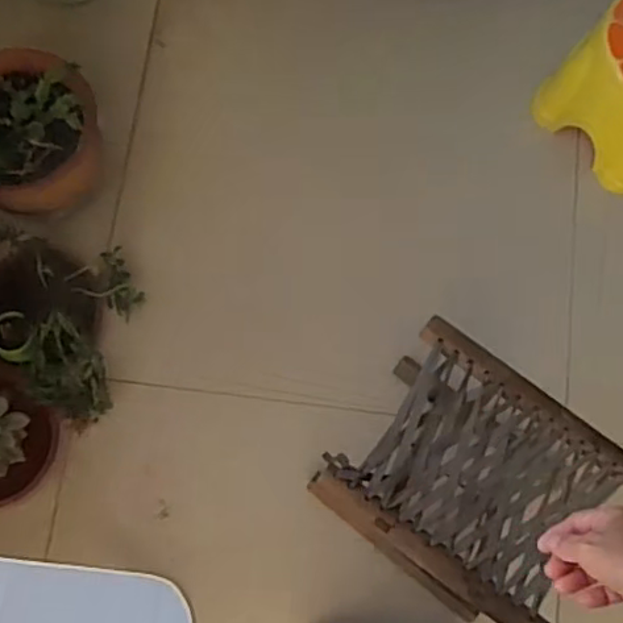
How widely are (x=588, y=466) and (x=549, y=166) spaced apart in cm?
66.6

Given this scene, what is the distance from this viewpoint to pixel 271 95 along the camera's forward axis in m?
1.467

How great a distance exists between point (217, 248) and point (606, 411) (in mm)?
760

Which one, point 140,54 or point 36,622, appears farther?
point 140,54

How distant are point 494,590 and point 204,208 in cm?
87.3

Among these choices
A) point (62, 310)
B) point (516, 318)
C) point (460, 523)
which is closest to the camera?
point (460, 523)

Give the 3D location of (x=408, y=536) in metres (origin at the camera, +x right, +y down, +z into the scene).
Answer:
(0.119, 0.275, 0.905)

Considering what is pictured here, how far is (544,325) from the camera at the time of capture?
4.304 feet

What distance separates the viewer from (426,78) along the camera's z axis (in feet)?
4.847

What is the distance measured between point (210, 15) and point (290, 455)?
2.783 ft

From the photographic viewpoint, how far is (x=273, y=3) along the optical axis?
4.773ft

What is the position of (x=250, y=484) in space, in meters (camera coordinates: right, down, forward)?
(-0.101, 0.289, 1.244)

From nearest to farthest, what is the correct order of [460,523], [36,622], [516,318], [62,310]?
[36,622] < [460,523] < [62,310] < [516,318]

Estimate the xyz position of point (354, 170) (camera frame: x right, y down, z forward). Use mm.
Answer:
(87, -280, 1496)

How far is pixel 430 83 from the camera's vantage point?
1.478 meters

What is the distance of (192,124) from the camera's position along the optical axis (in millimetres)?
1429

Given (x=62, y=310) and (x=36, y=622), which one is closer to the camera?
(x=36, y=622)

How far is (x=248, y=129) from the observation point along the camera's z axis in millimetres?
1464

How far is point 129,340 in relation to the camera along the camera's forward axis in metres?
1.349

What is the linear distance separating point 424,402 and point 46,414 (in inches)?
24.92

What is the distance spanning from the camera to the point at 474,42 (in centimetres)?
146.2

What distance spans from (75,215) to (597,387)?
94.9 cm

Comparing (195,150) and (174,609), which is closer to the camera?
(174,609)
